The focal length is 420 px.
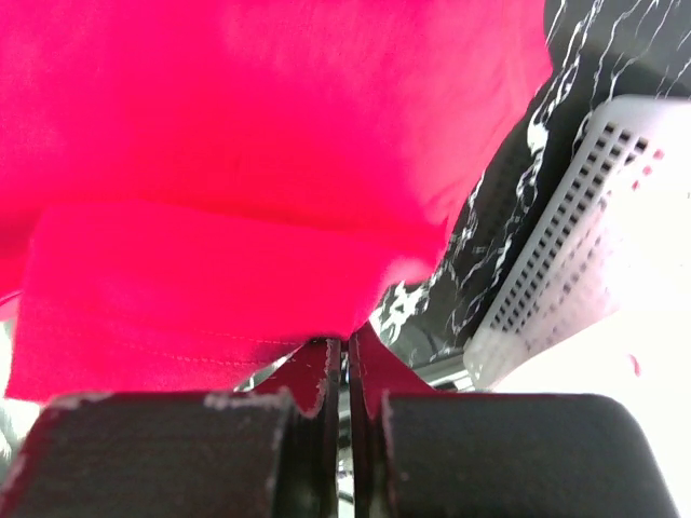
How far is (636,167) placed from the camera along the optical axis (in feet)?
0.864

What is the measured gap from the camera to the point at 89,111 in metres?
0.158

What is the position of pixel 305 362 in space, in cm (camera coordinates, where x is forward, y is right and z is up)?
(9.5, -1.0, -2.2)

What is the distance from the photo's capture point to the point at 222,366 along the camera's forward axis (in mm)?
137

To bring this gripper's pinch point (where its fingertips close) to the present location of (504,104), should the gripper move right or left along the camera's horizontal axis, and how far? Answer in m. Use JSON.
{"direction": "right", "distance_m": 0.089}

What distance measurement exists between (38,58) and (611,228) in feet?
1.035

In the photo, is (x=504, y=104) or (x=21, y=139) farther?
(x=504, y=104)

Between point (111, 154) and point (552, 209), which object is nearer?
point (111, 154)

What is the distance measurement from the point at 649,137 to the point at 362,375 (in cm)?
26.6

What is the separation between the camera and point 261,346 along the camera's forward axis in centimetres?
13.5

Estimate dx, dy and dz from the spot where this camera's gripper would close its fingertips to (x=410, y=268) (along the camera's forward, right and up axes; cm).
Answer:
(10.1, 3.8, 1.7)

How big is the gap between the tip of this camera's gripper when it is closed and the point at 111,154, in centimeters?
11.5

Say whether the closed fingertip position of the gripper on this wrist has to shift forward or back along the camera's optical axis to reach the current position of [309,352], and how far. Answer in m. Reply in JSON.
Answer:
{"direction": "back", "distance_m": 0.048}

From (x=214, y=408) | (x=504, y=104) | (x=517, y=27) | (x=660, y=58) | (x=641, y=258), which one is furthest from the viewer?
(x=660, y=58)

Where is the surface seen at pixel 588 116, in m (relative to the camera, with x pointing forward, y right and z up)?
(0.299, 0.171, 0.105)

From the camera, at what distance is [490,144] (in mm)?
254

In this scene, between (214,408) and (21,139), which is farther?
(21,139)

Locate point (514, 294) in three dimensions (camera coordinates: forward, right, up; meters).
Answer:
(0.365, 0.143, -0.026)

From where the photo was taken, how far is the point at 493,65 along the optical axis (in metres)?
0.220

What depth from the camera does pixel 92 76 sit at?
15.2 centimetres

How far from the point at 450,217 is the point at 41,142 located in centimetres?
21.0

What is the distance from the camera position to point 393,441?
0.031m

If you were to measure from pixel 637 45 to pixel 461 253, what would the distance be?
0.179 m

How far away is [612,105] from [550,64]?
0.081 meters

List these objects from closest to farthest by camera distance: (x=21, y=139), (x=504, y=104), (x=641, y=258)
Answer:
(x=21, y=139)
(x=504, y=104)
(x=641, y=258)

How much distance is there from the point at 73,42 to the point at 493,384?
0.371 metres

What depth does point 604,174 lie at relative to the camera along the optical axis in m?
0.283
